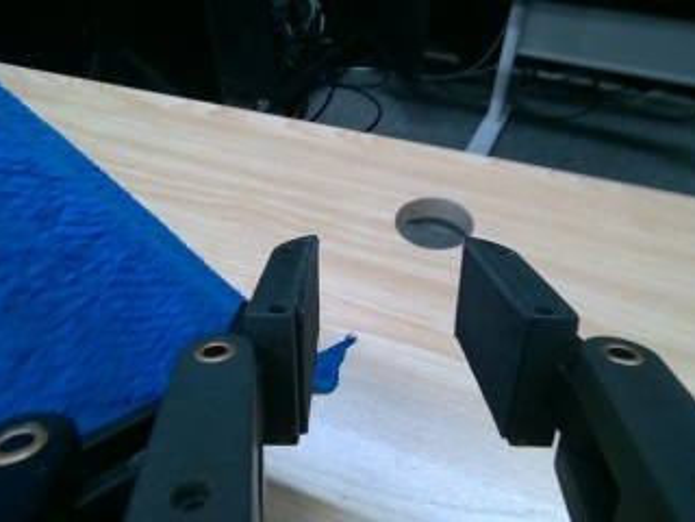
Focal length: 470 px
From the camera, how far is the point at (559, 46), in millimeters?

Around 1310mm.

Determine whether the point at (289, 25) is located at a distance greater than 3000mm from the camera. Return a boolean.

false

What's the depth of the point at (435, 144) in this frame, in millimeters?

Maybe 1481mm.

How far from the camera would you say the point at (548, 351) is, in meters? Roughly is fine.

The depth is 0.07m.

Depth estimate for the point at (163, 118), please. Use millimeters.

Roughly 407mm.

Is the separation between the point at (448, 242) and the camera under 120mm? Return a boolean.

false

